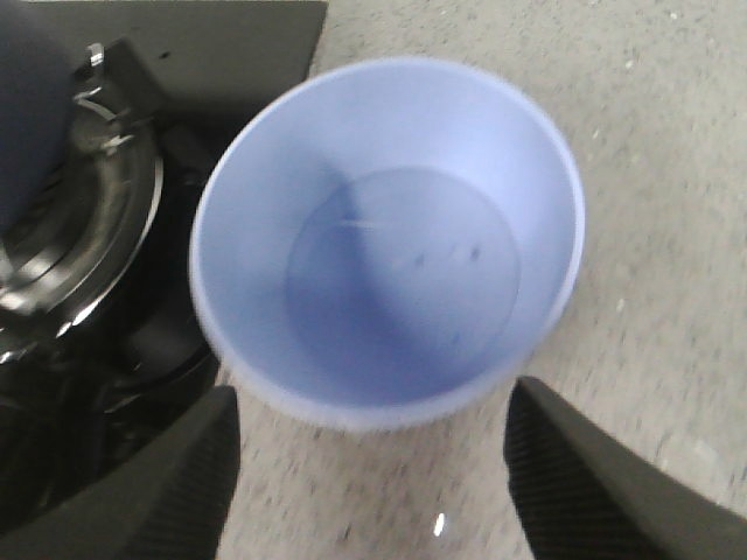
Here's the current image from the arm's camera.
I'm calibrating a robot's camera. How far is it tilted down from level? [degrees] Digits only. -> 65
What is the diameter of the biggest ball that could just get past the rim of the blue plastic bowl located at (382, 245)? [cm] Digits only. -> 14.4
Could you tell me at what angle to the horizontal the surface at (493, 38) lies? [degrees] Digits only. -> 0
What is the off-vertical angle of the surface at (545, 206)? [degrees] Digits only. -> 15
